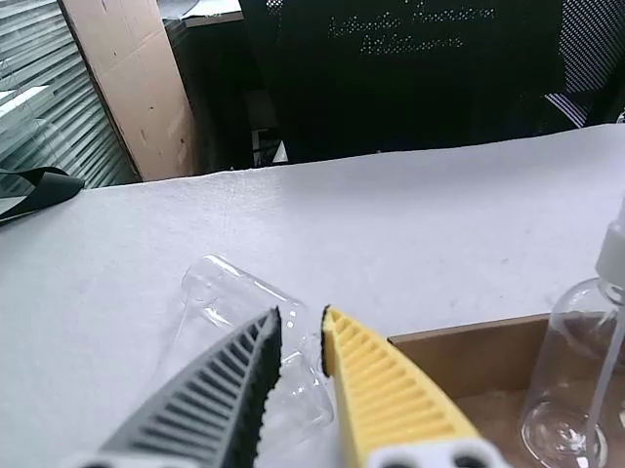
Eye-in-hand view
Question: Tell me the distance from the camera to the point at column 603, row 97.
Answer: Approx. 50.7 centimetres.

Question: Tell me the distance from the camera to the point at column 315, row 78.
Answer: Approx. 50.0 centimetres.

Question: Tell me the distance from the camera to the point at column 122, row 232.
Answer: Approx. 39.2 centimetres.

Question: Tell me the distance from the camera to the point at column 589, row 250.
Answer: Approx. 31.0 centimetres.

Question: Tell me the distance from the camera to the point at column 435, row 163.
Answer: Approx. 42.8 centimetres.

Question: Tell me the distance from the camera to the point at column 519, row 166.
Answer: Approx. 40.7 centimetres.

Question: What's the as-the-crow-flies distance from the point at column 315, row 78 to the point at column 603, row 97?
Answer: Approx. 33.1 centimetres.

